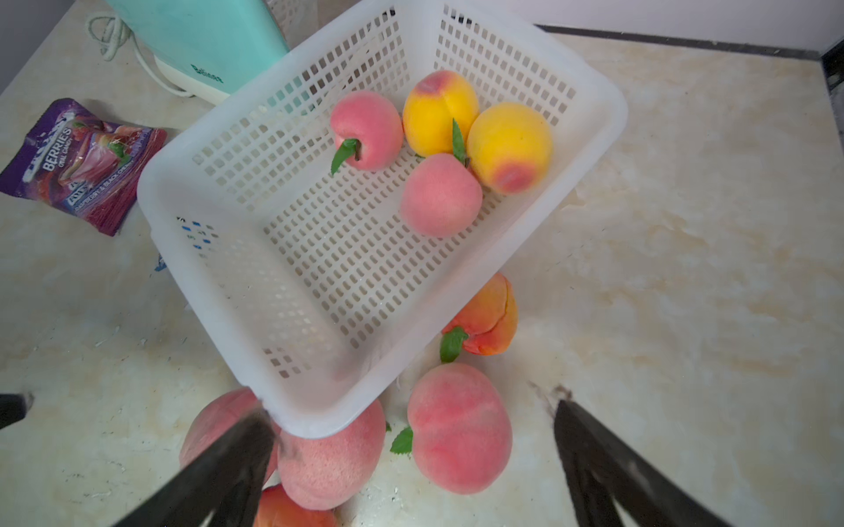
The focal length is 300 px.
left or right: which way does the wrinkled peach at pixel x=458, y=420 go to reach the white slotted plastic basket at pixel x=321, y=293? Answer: Left.
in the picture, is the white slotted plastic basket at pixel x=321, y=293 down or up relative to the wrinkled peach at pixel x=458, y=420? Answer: Up.
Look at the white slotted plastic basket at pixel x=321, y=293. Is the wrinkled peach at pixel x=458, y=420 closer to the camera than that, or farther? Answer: Closer.
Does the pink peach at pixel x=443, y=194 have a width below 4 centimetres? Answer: No.
